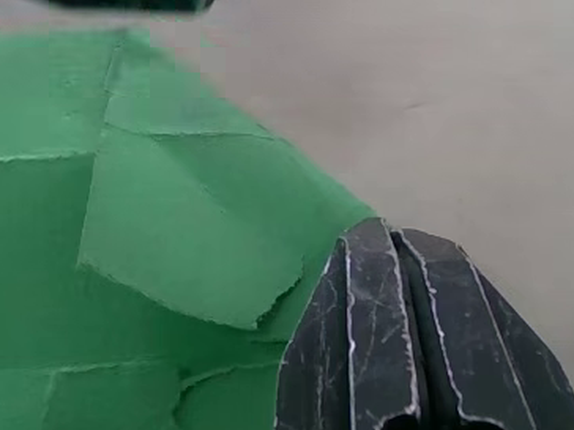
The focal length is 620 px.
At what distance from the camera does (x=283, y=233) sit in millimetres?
104

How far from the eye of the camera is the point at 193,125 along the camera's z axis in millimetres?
117

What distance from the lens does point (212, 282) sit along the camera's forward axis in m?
0.10

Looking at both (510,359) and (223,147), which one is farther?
(223,147)

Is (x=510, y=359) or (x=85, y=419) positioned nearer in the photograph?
(x=510, y=359)

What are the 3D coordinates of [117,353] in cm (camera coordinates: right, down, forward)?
(-2.6, 2.1, 10.1)

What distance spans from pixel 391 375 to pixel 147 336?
0.05 meters

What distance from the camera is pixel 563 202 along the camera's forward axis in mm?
108

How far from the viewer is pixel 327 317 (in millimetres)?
71

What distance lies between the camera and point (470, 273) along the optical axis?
7.4cm

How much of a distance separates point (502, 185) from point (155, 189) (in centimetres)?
6.3

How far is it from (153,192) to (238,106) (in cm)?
2.6

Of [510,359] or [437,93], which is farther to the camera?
[437,93]

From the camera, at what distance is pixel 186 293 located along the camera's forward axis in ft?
0.33

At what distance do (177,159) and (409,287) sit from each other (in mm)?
56

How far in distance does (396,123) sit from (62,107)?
6.4 cm

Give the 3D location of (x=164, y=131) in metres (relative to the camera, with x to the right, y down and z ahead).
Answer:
(-0.022, -0.015, 0.115)

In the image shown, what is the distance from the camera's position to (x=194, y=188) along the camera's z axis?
11.3cm

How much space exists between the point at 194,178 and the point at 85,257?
0.02 meters

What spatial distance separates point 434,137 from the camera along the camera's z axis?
118 millimetres

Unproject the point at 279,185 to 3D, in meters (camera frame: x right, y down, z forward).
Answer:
(-0.001, -0.005, 0.111)
